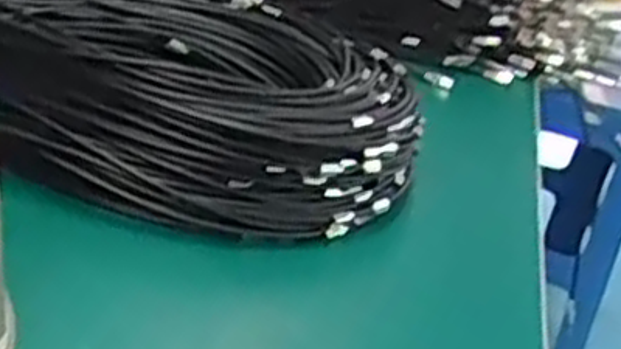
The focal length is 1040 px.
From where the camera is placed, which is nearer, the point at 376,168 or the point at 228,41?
the point at 376,168

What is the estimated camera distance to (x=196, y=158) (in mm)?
617

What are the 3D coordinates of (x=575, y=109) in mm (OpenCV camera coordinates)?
(401, -99, 1635)

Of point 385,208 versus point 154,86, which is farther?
point 385,208

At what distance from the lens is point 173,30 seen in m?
0.788

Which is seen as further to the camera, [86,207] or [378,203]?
[378,203]

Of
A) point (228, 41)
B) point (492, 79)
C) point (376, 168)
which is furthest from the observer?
point (492, 79)

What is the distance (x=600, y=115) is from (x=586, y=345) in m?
0.412

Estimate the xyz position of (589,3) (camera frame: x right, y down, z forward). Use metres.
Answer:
(0.273, -0.168, 1.060)

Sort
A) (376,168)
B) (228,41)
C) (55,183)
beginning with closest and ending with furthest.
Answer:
1. (55,183)
2. (376,168)
3. (228,41)

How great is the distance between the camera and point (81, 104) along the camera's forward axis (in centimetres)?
61.0

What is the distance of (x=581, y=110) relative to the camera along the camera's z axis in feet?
5.459

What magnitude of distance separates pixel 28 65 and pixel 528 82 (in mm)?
542

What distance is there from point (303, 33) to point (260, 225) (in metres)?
0.216

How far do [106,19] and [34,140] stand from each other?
0.596 feet

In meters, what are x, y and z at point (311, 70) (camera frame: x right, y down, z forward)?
(0.000, -0.075, 0.762)

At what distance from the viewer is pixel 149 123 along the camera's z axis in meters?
0.615

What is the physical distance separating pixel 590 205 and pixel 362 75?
1535mm

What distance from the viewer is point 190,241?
0.624 m

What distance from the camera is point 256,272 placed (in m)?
0.647

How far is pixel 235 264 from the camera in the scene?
0.636 m

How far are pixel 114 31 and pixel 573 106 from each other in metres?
1.002

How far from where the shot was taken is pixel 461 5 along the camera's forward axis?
97.7 cm
